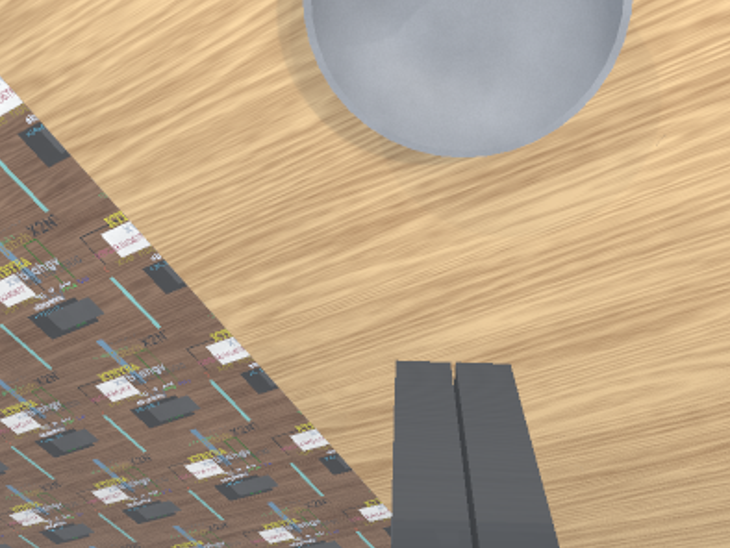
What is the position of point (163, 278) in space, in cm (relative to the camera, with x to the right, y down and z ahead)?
(-42.3, 0.9, 148.0)

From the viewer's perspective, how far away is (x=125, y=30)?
283mm

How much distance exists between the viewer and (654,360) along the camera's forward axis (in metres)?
0.362

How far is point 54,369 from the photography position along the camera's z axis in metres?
1.719

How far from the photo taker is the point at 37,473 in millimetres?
2026

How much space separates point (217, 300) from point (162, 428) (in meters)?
1.558

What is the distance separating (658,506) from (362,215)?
0.287 meters

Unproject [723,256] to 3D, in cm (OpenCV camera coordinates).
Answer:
(16.8, -0.8, 31.4)

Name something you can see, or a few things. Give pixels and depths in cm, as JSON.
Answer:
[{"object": "bowl", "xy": [467, 12], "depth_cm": 25.5}]

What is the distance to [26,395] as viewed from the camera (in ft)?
5.902

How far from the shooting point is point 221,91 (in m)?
0.295

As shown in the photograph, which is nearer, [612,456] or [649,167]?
[649,167]

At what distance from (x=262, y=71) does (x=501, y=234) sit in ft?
0.430

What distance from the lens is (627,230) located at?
312mm

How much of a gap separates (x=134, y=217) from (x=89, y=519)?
209.4cm

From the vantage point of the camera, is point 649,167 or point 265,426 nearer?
point 649,167

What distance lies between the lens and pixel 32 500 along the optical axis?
212.8 centimetres
